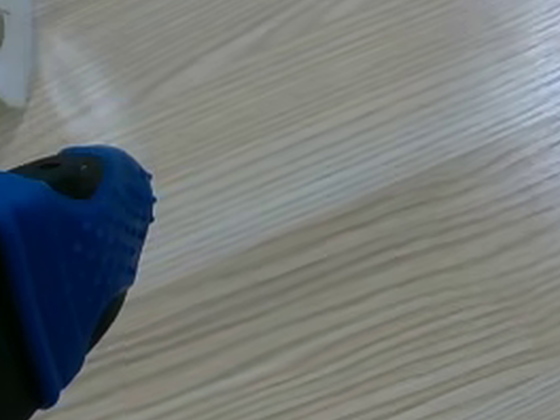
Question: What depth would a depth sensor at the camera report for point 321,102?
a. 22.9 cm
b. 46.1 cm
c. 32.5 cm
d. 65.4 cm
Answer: c.

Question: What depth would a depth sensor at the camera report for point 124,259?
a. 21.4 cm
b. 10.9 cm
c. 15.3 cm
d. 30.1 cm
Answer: b.

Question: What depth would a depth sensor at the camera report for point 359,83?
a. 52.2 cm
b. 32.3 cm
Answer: b.

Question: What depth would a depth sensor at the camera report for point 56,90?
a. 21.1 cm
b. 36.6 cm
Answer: b.

